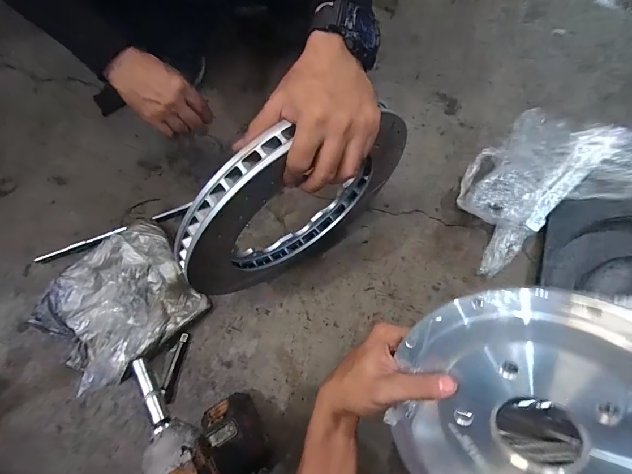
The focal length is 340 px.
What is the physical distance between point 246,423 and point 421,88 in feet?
2.630

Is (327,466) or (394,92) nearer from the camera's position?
(327,466)

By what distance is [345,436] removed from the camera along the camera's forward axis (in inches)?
13.51

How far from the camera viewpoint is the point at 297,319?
646 millimetres

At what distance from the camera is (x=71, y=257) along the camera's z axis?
0.717 m

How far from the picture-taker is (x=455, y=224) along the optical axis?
2.228 ft

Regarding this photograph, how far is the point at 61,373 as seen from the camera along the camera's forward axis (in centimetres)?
64.6

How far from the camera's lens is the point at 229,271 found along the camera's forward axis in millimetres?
486

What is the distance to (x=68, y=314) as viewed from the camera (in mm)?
632

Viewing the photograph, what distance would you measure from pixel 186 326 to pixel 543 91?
91.2 centimetres

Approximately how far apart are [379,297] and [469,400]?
0.338m

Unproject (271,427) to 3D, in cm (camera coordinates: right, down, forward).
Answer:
(-7.7, 33.0, 58.6)

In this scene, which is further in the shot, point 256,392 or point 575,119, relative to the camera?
point 575,119

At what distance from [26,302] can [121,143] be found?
0.393m

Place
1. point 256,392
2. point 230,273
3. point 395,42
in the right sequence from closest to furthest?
point 230,273, point 256,392, point 395,42

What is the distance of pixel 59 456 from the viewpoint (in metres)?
0.602

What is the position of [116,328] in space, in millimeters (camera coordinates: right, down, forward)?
(-363, 167, 617)

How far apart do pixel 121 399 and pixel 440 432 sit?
56.9 centimetres

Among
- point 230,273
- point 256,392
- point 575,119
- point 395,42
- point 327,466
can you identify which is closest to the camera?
point 327,466

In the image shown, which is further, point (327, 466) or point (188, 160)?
point (188, 160)

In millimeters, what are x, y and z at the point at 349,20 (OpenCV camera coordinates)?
(32, -205, 320)

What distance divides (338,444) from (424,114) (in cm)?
69.8

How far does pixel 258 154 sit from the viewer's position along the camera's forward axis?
33.4cm
